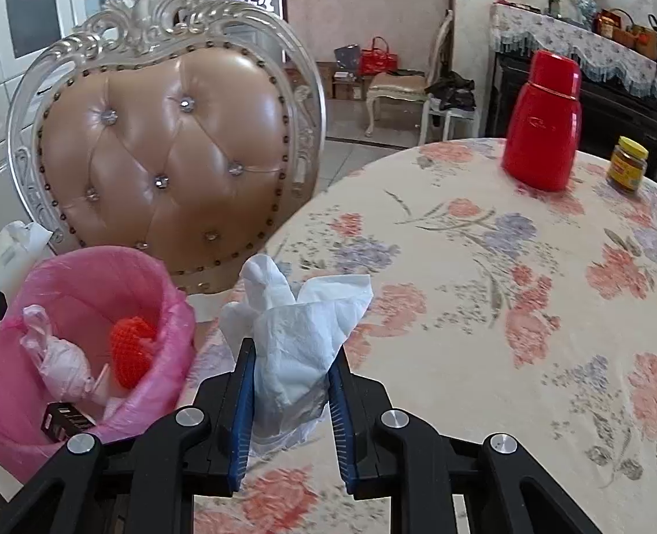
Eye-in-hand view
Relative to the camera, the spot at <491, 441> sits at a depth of 3 in.
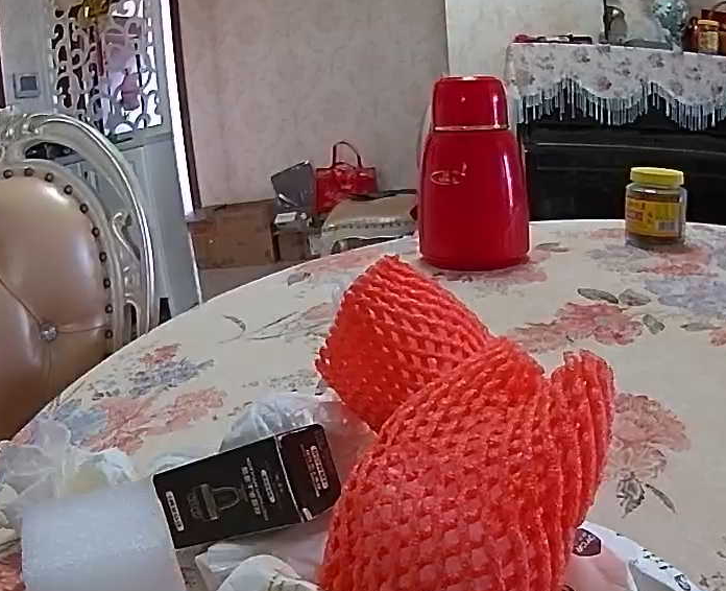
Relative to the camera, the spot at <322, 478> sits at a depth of 11 in.
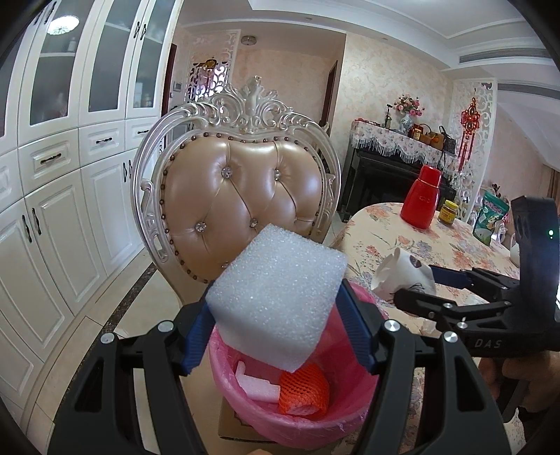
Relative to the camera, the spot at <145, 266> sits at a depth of 52 in.
